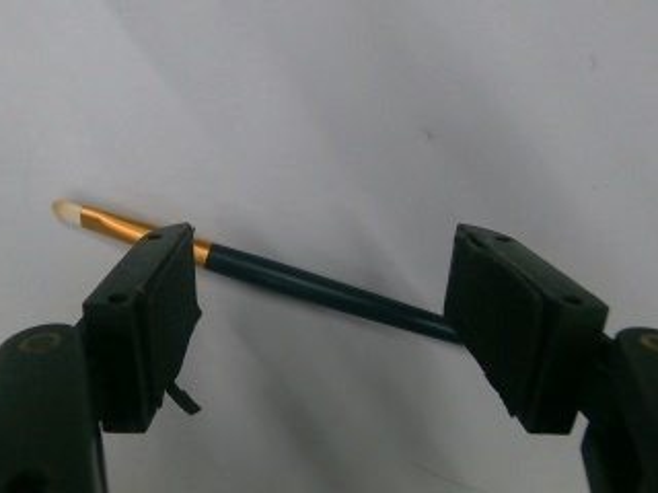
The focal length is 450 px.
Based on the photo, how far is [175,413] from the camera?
123 millimetres

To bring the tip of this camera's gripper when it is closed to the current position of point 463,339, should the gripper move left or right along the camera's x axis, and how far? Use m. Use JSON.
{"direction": "right", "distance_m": 0.030}

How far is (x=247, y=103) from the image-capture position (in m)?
0.126

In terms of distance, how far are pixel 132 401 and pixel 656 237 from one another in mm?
152

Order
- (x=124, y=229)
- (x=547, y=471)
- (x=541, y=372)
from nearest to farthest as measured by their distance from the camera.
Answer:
(x=541, y=372)
(x=124, y=229)
(x=547, y=471)

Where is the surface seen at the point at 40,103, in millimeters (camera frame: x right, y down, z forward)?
(-81, -40, 118)

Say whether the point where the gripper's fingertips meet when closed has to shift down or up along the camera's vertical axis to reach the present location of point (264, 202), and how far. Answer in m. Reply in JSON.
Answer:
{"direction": "up", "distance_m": 0.019}

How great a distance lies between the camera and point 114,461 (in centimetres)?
12.0

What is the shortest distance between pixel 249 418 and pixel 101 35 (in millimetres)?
117

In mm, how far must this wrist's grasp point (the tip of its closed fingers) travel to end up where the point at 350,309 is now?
17

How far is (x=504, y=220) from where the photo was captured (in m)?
0.136

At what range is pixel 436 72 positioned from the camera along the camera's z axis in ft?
0.439

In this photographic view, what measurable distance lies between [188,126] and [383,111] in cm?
5.6

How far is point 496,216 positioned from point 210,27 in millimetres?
99

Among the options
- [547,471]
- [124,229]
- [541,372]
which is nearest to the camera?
[541,372]

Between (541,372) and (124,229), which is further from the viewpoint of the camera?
(124,229)

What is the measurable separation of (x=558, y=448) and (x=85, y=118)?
168 millimetres

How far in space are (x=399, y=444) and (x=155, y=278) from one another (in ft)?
0.304

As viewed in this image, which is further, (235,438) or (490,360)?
(235,438)

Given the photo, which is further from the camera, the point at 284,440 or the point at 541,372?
the point at 284,440

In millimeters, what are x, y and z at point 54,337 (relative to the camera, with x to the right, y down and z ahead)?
(-41, 14, 63)

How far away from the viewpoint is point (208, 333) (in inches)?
4.88

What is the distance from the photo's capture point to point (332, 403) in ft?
0.423

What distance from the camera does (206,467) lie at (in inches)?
4.88

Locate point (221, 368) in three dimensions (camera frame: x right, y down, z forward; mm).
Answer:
(-31, 35, 125)

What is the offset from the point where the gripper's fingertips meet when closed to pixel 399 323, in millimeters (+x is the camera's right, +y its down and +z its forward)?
(21, 15, 13)

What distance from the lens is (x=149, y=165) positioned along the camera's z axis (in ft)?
0.400
